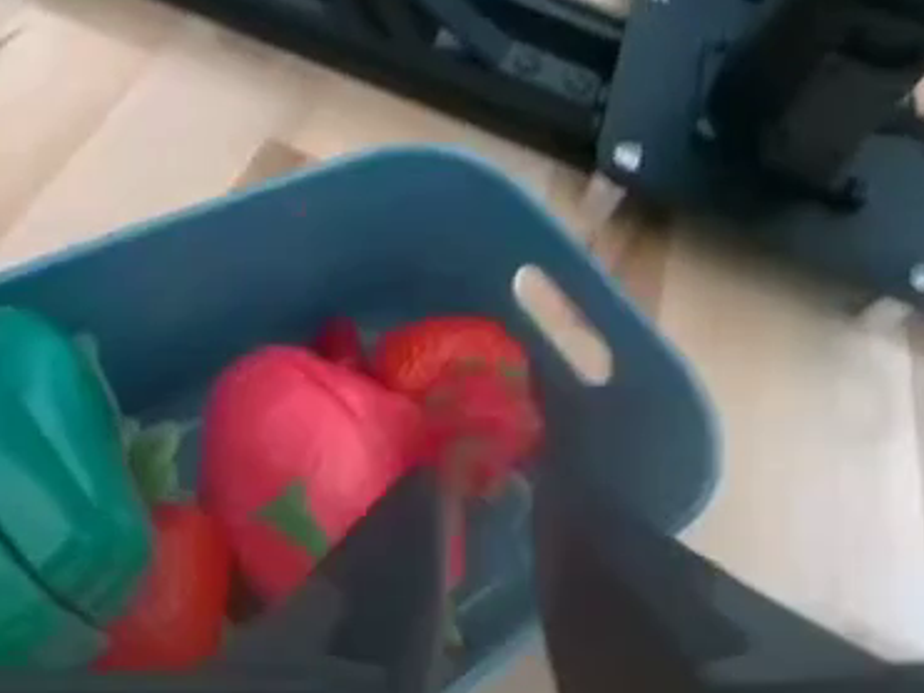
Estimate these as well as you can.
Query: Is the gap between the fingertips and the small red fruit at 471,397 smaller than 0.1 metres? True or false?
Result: True.
